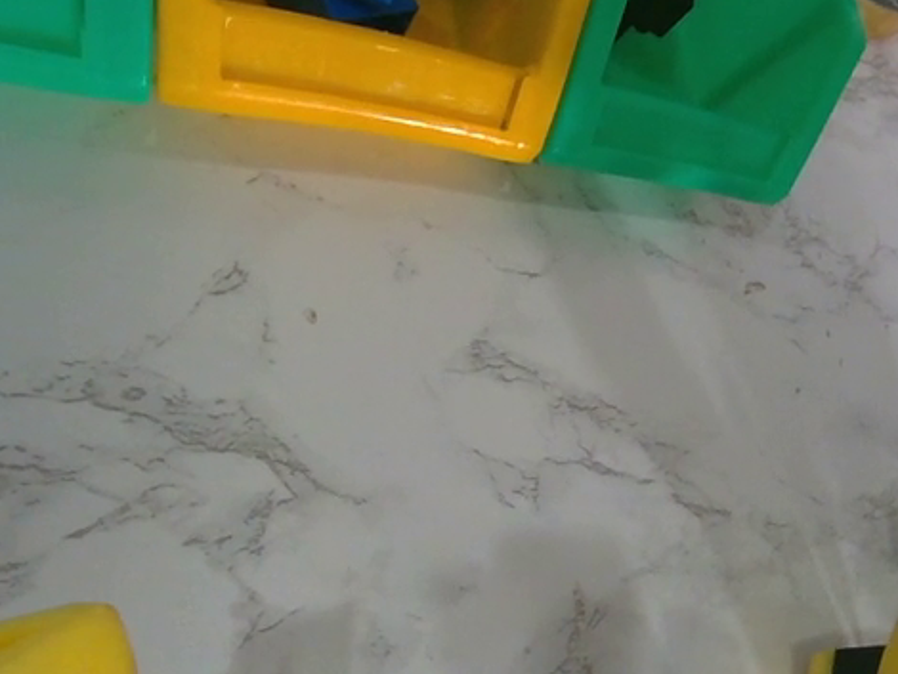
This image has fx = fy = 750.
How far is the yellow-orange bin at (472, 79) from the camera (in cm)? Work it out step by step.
Real span ≈ 12.1 cm
Edges: (159, 61), (570, 61)
Apparent span = 570 - 159 = 411 px
Depth = focal length · real span / apparent span = 750 · 12.1 / 411 = 22.1 cm
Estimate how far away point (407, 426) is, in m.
0.242
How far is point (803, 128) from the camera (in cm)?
28.8
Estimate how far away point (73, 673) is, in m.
0.084
